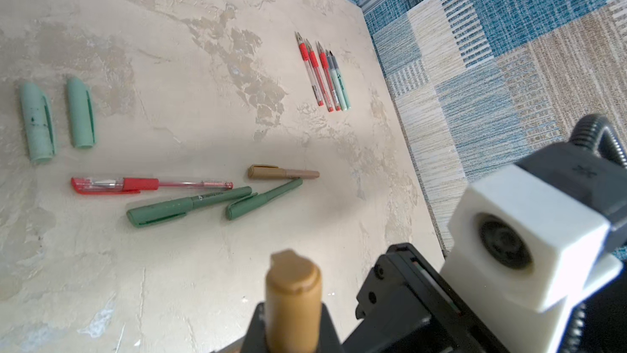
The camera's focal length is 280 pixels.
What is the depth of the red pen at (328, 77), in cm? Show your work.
Actual span ≈ 13.9 cm
Opposite edges: (318, 42), (338, 110)
Apparent span = sqrt((338 - 318)^2 + (110 - 42)^2) = 71 px
Distance = focal length * actual span / apparent span = 280 * 13.9 / 71 = 54.8 cm
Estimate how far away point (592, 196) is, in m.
0.085
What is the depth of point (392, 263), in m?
0.156
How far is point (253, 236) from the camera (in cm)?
34.0
